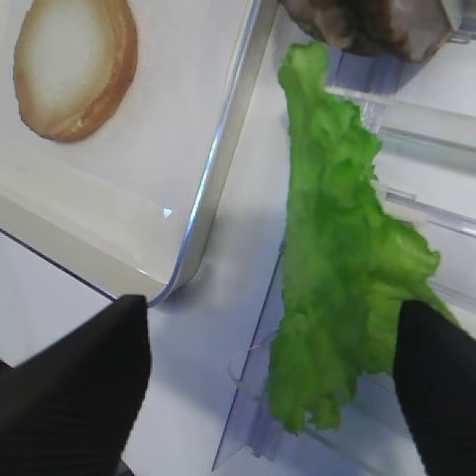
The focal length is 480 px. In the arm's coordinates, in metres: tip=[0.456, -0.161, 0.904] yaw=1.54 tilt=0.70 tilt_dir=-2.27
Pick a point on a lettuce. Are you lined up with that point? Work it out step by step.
Lettuce: pixel (354, 262)
Where the gripper would land if lowered vertically: (310, 313)
Gap right in the picture ≈ 0.018 m
Gap up in the picture ≈ 0.016 m
Picture right, in the arm's axes = (cos(yaw), sin(yaw)) = (cos(1.54), sin(1.54)) = (0.031, 1.000)
Picture up, in the arm's axes = (-sin(yaw), cos(yaw)) = (-1.000, 0.031)
Move = gap right × picture right + gap up × picture up = 0.018 × (0.031, 1.000) + 0.016 × (-1.000, 0.031) = (-0.015, 0.018) m
Target = tip + move = (0.456, -0.161) + (-0.015, 0.018) = (0.441, -0.143) m
Distance to move = √((-0.015)² + 0.018²) = 0.023 m
Lined up (within 0.02 m)? 0.023 ≥ 0.02, so no
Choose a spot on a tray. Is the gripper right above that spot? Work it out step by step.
Tray: pixel (116, 205)
Where the gripper would land if lowered vertically: (310, 313)
Gap right in the picture ≈ -0.165 m
Gap up in the picture ≈ 0.039 m
Picture right, in the arm's axes = (cos(yaw), sin(yaw)) = (cos(1.54), sin(1.54)) = (0.031, 1.000)
Picture up, in the arm's axes = (-sin(yaw), cos(yaw)) = (-1.000, 0.031)
Move = gap right × picture right + gap up × picture up = -0.165 × (0.031, 1.000) + 0.039 × (-1.000, 0.031) = (-0.044, -0.164) m
Target = tip + move = (0.456, -0.161) + (-0.044, -0.164) = (0.412, -0.325) m
Distance to move = √((-0.044)² + (-0.164)²) = 0.170 m
Lined up (within 0.02 m)? 0.170 ≥ 0.02, so no
